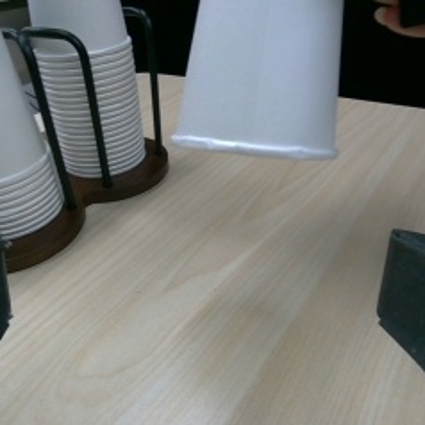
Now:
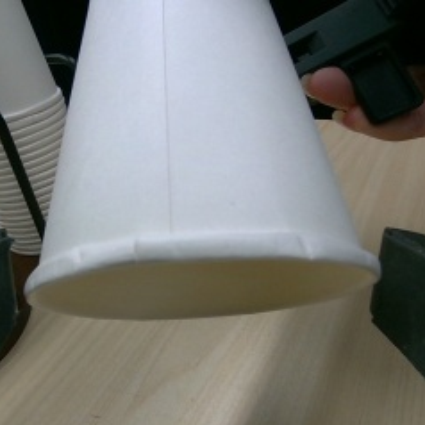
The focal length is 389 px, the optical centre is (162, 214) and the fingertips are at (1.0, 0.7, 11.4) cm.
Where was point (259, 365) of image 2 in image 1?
[270, 272]
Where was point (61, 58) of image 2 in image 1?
[133, 10]
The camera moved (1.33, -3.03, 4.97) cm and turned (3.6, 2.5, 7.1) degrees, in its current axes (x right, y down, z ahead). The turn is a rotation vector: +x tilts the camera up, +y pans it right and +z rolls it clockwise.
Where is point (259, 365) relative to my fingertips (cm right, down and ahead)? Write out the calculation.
Match in image 1: (270, 272)
Lens distortion: small
With the camera's turn undone = (270, 272) rotated by (-3.6, -2.5, -7.1) degrees = (261, 284)
Parallax in y = 284 - 365 = -81 px
Pixels from centre = 284 - 214 = 70 px
Depth = (focal length × move down - pixels from centre × move ahead) / parallax = (389 × (-3.03) - 70 × 4.97) / (-81) = (-1178.67 - 347.9) / (-81) = -1526.57 / (-81) = 18.8 cm
Right of the camera = (x - centre x) × depth / focal length = (259 - 162) × 18.8 / 389 = 4.7 cm
Down from the camera = (y - centre y) × depth / focal length = (365 - 214) × 18.8 / 389 = 7.3 cm
From the fingertips = (right, down, depth) - fingertips = (4.7, 7.3, 18.8) - (1.0, 0.7, 11.4) = (3.7, 6.6, 7.4) cm
Between the fingers? no
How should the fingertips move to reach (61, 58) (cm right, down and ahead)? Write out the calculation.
Match in image 1: (133, 10)
Lens distortion: small
With the camera's turn undone = (133, 10) rotated by (-3.6, -2.5, -7.1) degrees = (94, 45)
Parallax in x = 94 - 61 = 33 px
Pixels from centre = 94 - 162 = -68 px
Depth = (focal length × move right - pixels from centre × move ahead) / parallax = (389 × 1.33 - (-68) × 4.97) / 33 = (517.37 - (-337.96)) / 33 = 855.33 / 33 = 25.9 cm
Right of the camera = (x - centre x) × depth / focal length = (61 - 162) × 25.9 / 389 = -6.7 cm
Down from the camera = (y - centre y) × depth / focal length = (58 - 214) × 25.9 / 389 = -10.4 cm
From the fingertips = (right, down, depth) - fingertips = (-6.7, -10.4, 25.9) - (1.0, 0.7, 11.4) = (-7.7, -11.1, 14.5) cm
Between the fingers? no
